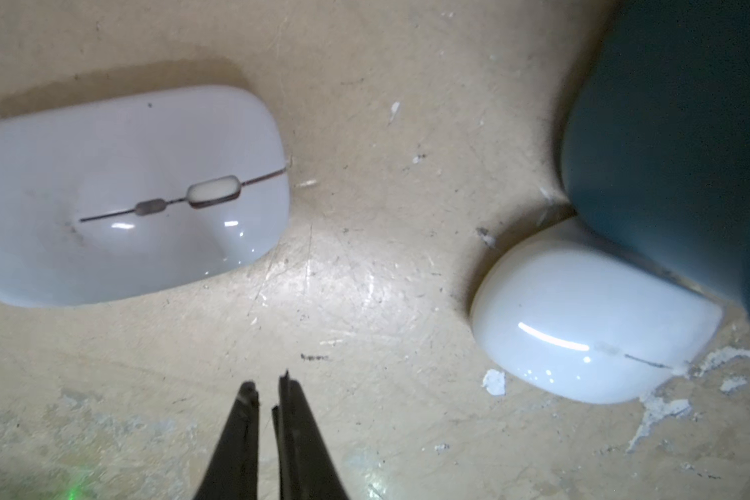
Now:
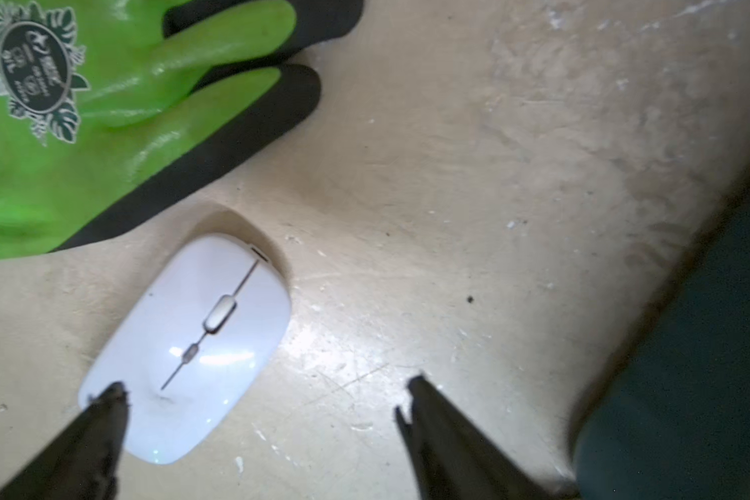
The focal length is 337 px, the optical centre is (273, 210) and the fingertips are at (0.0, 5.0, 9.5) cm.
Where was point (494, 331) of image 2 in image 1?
[455, 5]
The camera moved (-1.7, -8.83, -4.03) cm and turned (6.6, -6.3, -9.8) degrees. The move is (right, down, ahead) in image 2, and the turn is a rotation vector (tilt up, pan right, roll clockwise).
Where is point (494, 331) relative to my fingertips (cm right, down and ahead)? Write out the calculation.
Match in image 1: (455, 5)
Lens distortion: small
Without the rotation = (455, 5) rotated by (-6.6, 6.3, 9.8) degrees = (524, 79)
Disparity in y = 79 - 331 = -252 px
Pixels from centre = 79 - 210 = -131 px
Depth = (focal length * move down - pixels from centre * move ahead) / disparity = (337 * (-8.83) - (-131) * (-4.03)) / (-252) = (-2975.71 - 527.93) / (-252) = -3503.64 / (-252) = 13.9 cm
Right of the camera: about 9.1 cm
Down from the camera: about 4.7 cm
From the fingertips = (right, down, depth) - fingertips = (9.1, 4.7, 13.9) - (0.0, 5.0, 9.5) = (9.1, -0.3, 4.4) cm
Between the fingers? no
